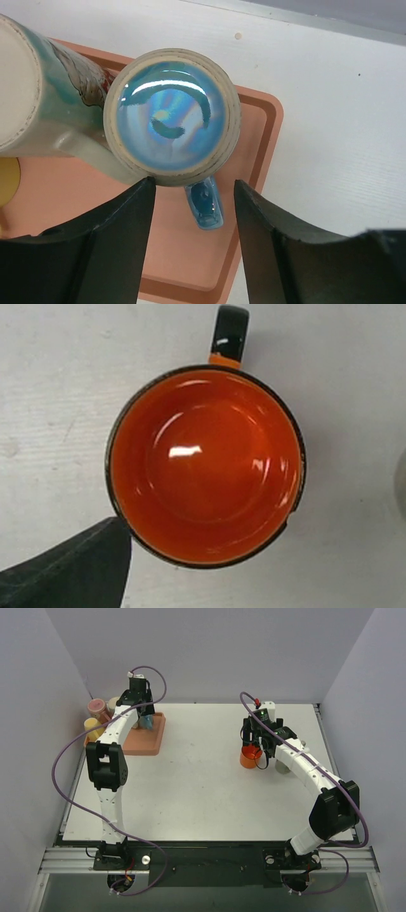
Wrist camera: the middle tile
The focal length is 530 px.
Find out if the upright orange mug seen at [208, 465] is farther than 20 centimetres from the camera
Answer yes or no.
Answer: Yes
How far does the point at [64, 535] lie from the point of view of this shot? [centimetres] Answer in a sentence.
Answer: Relative to the camera, the point at [64, 535] sits at a depth of 32 centimetres.
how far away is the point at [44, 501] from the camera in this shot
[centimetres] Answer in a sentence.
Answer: From the viewpoint of this photo, the point at [44, 501] is 32 centimetres away.
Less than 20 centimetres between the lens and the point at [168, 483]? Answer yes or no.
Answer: No
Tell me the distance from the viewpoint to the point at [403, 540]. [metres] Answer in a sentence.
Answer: The point at [403, 540] has a depth from the camera of 0.31 metres.
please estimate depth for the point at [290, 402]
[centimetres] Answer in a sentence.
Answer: The estimated depth of the point at [290, 402] from the camera is 31 centimetres.
